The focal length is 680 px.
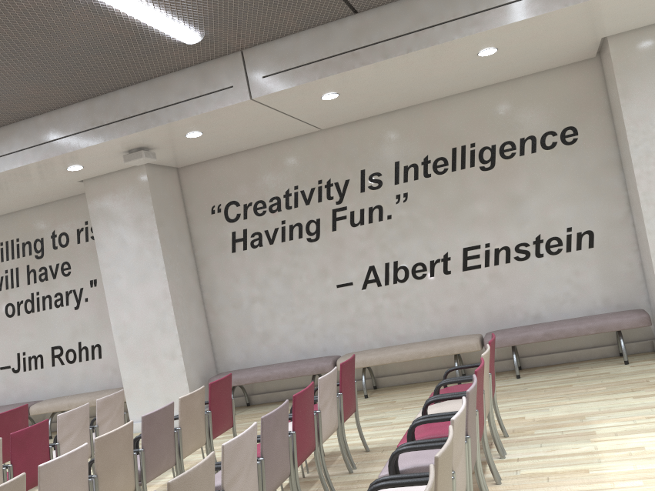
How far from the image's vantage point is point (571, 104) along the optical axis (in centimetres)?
823

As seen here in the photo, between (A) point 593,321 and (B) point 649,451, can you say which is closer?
(B) point 649,451

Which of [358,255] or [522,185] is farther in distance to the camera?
[358,255]

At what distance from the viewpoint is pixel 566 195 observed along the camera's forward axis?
27.1 ft

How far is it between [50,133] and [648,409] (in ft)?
21.8

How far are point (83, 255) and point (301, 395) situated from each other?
6.71m

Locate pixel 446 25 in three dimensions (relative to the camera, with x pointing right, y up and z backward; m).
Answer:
(1.08, 2.00, -6.29)

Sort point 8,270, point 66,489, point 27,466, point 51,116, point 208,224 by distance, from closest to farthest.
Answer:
point 66,489
point 27,466
point 51,116
point 208,224
point 8,270

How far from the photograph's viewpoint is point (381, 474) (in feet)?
12.8

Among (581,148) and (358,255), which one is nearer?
(581,148)

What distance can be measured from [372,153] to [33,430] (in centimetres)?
530

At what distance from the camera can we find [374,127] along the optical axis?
29.4ft

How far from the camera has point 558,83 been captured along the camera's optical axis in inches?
326

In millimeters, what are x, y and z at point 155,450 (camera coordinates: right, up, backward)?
(-1304, -1558, -5124)

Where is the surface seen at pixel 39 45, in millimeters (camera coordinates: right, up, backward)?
(-2419, 1684, -5745)

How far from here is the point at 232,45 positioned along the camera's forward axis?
6683mm

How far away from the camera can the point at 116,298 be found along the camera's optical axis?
921cm

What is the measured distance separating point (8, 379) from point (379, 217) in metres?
6.63

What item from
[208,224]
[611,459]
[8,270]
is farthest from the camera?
[8,270]

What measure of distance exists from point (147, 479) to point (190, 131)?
4.05 metres

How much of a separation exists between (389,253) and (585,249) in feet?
7.81

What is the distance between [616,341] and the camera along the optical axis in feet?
26.8

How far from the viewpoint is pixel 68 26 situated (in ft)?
18.0
